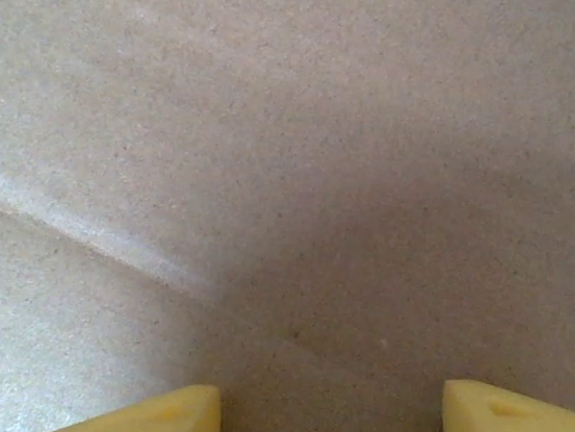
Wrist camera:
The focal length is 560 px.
1. dist the surface at (322, 118) to the surface at (163, 161) (meters)?
0.030 m.
2. Is the surface at (322, 118) less than 0.05 m from the camera?
No.
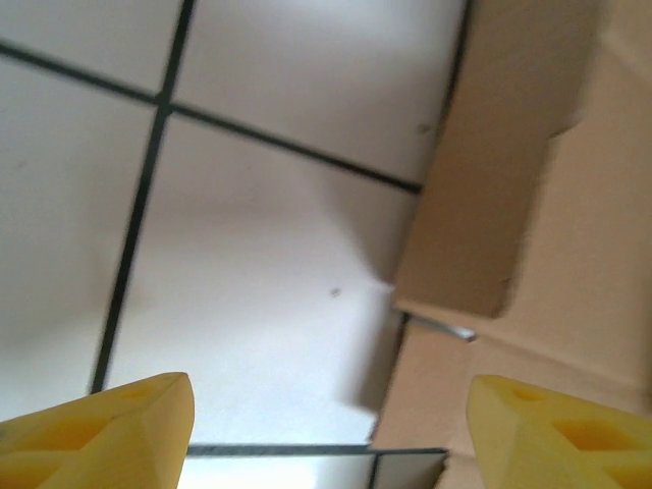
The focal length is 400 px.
3. dist the surface at (213, 115) to the surface at (143, 90) (meters)?
0.020 m.
4. Is the surface at (623, 373) less than 0.4 m from the camera?
Yes.
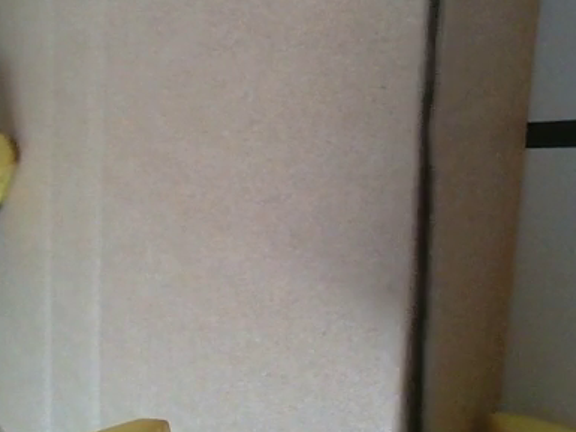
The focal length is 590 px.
5. dist the surface at (280, 96) to the surface at (121, 224) (meters)?
0.090 m.
6. Is the surface at (431, 284) less than 0.2 m from the camera?
Yes.
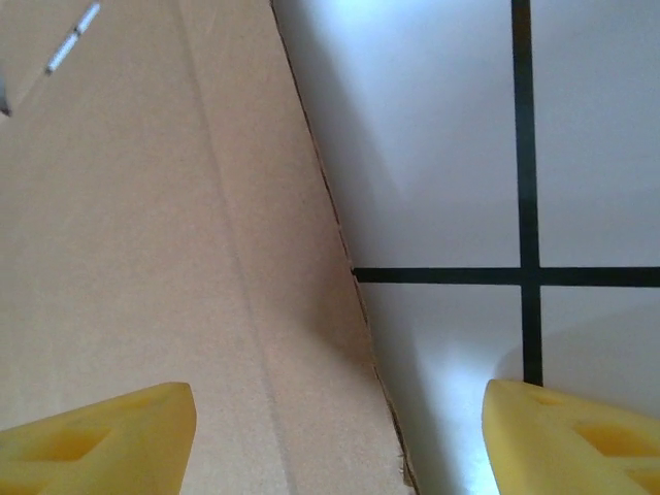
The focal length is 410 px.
7. dist the surface at (622, 437) to the surface at (139, 17) (meters)?
0.211 m.
8. Is the surface at (146, 36) less than 0.11 m from the camera?
No.
